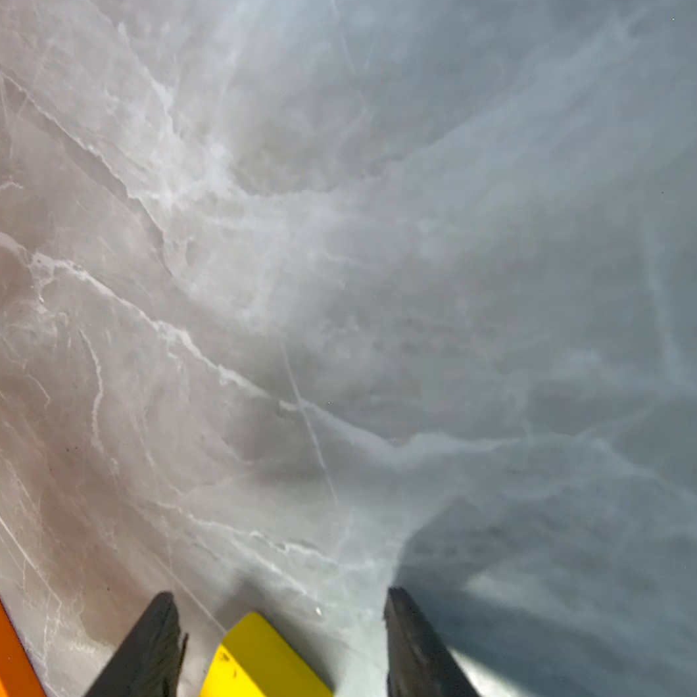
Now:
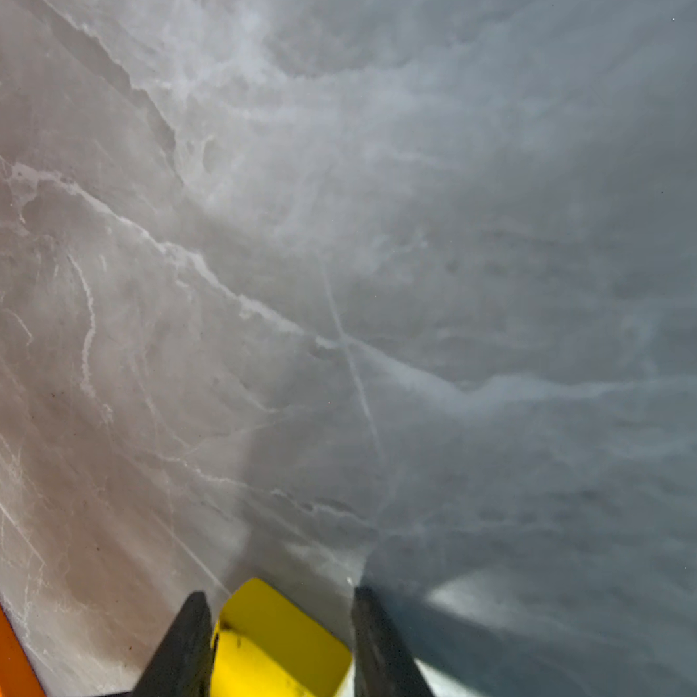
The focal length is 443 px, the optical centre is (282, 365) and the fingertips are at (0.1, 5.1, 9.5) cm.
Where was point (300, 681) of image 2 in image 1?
out of view
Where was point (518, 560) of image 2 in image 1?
[447, 588]
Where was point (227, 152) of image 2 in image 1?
[204, 250]
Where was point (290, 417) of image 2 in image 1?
[262, 468]
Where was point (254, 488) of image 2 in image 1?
[237, 530]
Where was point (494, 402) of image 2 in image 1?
[418, 454]
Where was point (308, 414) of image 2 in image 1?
[277, 465]
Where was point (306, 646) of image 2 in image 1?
[289, 677]
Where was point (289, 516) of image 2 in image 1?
[267, 555]
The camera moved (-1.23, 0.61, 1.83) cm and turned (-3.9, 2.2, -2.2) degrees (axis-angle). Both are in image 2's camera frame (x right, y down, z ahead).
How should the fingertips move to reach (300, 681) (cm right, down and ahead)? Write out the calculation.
Match in image 1: out of view, so can't triangulate
Estimated depth ≈ 9.2 cm
Right of the camera ≈ 0.4 cm
Down from the camera ≈ 6.2 cm
Offset = (right, down, depth) − fingertips = (0.4, 6.2, 9.2) − (0.1, 5.1, 9.5) = (0.3, 1.1, -0.3) cm
Would the fingertips close on that exact spot? yes
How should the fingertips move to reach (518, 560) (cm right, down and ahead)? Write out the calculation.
Match in image 1: (447, 588)
Lens distortion: small
Corrected for the turn = (447, 588) rotated by (3.9, -2.2, 2.2) degrees = (415, 554)
Disparity in x = 415 − 518 = -103 px
Pixels from centre = 415 − 282 = 133 px
Depth = (focal length × move right − pixels from centre × move ahead) ÷ disparity = (443 × (-1.23) − 133 × 1.83) ÷ (-103) = (-544.89 − 243.39) ÷ (-103) = -788.28 ÷ (-103) = 7.7 cm
Right of the camera ≈ 4.1 cm
Down from the camera ≈ 3.2 cm
Offset = (right, down, depth) − fingertips = (4.1, 3.2, 7.7) − (0.1, 5.1, 9.5) = (4.0, -1.9, -1.8) cm
Would the fingertips close on that exact spot? no
